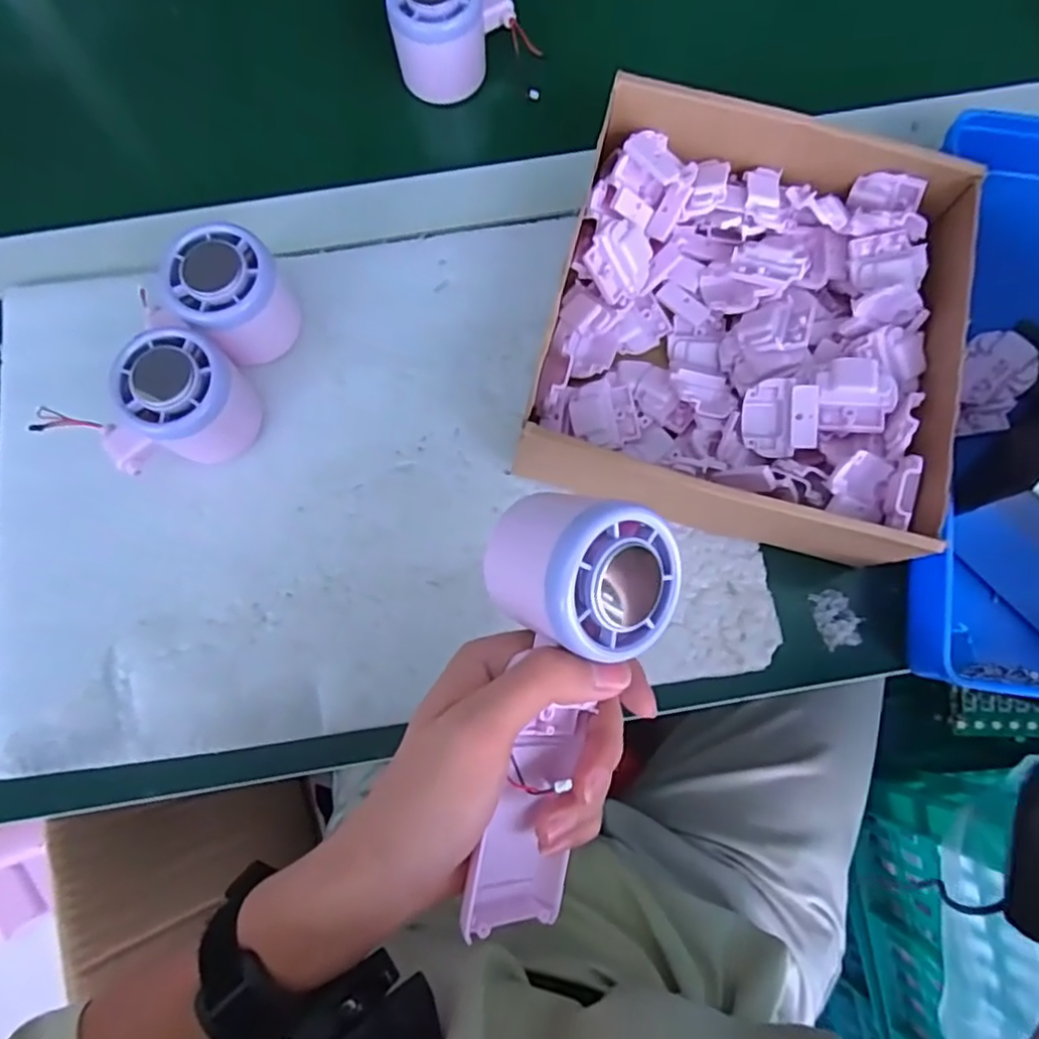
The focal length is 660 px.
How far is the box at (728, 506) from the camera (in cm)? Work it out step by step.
Edge pixels: (562, 273), (962, 373)
Real span ~ 21.4 cm
Span in the image = sqrt((962 - 562)**2 + (373 - 273)**2) = 412 px
Depth = focal length * real span / span in the image = 660 * 21.4 / 412 = 34.3 cm
